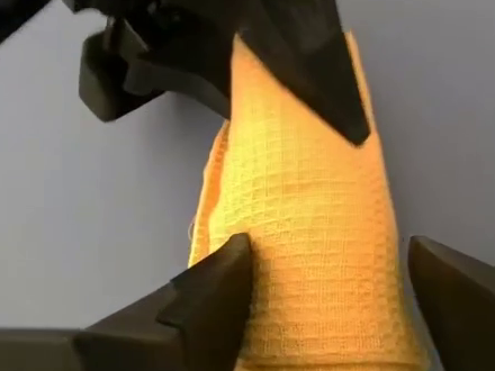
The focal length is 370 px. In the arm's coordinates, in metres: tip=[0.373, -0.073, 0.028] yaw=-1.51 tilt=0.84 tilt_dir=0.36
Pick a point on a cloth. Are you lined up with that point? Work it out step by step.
Cloth: pixel (294, 191)
Going straight down, the gripper lands at: (332, 260)
Offset right in the picture ~ -0.008 m
Offset up in the picture ~ 0.018 m
Picture right, in the arm's axes = (cos(yaw), sin(yaw)) = (cos(-1.51), sin(-1.51)) = (0.061, -0.998)
Picture up, in the arm's axes = (-sin(yaw), cos(yaw)) = (0.998, 0.061)
Move = offset right * picture right + offset up * picture up = -0.008 * (0.061, -0.998) + 0.018 * (0.998, 0.061) = (0.017, 0.009) m
New position = tip + move = (0.373, -0.073) + (0.017, 0.009) = (0.390, -0.064) m
Length of the move = sqrt(0.017**2 + 0.009**2) = 0.019 m
Lined up (within 0.02 m)? 0.019 < 0.02, so yes
